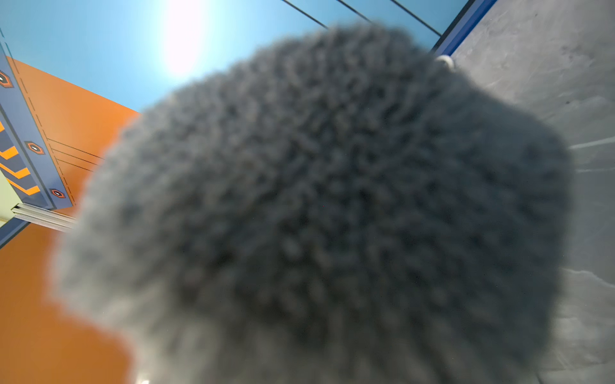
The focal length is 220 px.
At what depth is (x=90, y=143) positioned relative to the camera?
59.8 centimetres

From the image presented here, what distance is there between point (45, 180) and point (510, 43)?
1.162 metres

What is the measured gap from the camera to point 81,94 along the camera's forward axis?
501mm

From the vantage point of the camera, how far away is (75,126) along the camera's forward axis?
563 mm

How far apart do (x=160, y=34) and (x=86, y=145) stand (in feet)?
1.400

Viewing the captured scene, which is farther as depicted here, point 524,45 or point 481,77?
point 481,77

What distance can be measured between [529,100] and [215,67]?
471 millimetres

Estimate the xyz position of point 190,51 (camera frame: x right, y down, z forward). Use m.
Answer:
(-0.211, -0.243, 0.413)

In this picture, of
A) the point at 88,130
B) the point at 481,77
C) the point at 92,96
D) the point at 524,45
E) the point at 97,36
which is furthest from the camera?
the point at 88,130

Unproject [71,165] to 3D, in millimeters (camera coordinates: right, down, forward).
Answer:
(-710, -62, 668)

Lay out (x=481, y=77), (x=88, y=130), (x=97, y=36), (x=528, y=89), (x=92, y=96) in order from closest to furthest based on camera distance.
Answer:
(x=528, y=89), (x=481, y=77), (x=97, y=36), (x=92, y=96), (x=88, y=130)

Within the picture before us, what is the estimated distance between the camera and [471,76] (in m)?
0.291

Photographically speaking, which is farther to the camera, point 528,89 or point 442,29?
point 442,29

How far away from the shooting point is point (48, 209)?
2.613ft

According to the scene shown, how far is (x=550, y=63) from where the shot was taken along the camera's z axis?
0.208m

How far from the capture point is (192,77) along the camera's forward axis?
447mm

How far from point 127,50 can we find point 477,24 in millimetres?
621

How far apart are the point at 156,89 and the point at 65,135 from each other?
1.141 feet

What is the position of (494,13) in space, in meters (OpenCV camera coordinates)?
(0.267, -0.224, 0.296)

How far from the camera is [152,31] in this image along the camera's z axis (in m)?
0.397

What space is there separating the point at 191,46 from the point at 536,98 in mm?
507

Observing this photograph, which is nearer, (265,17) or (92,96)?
(265,17)

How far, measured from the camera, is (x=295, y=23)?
370 mm
